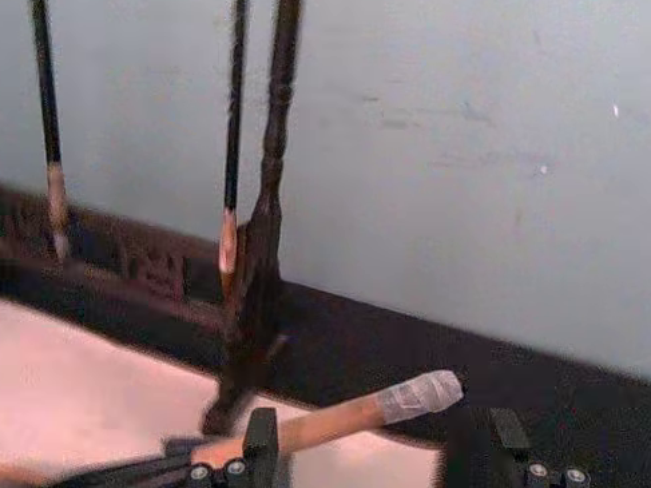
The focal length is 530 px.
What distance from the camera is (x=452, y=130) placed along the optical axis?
0.410 metres

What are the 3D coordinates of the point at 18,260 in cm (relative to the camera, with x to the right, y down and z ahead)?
(-21.7, 1.2, 38.5)

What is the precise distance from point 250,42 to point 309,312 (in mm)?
233

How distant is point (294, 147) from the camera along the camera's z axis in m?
0.463

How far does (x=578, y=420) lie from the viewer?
368 millimetres

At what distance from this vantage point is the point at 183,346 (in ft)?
1.313

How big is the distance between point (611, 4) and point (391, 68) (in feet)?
0.517

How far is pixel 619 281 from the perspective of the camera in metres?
0.408

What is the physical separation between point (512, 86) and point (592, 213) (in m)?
0.117

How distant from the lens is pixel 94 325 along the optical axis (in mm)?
412

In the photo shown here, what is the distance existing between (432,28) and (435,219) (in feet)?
0.492

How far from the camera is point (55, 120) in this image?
322 millimetres

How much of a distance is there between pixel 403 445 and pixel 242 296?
0.140 meters

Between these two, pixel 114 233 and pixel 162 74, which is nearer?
pixel 114 233

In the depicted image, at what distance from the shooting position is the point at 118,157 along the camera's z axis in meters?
0.534

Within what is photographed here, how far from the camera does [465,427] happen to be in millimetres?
353

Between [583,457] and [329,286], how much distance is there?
0.847ft

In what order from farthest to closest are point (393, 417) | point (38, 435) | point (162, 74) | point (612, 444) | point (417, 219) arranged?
point (162, 74), point (417, 219), point (612, 444), point (38, 435), point (393, 417)

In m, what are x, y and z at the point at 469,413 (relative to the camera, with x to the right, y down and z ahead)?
(0.103, 0.121, 0.366)

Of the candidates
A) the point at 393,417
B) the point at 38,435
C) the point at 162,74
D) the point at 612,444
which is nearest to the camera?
the point at 393,417

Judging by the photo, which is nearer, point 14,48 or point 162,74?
point 162,74

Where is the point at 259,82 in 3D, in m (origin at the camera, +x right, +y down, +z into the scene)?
(-0.055, -0.137, 0.452)

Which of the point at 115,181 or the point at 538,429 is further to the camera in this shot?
the point at 115,181
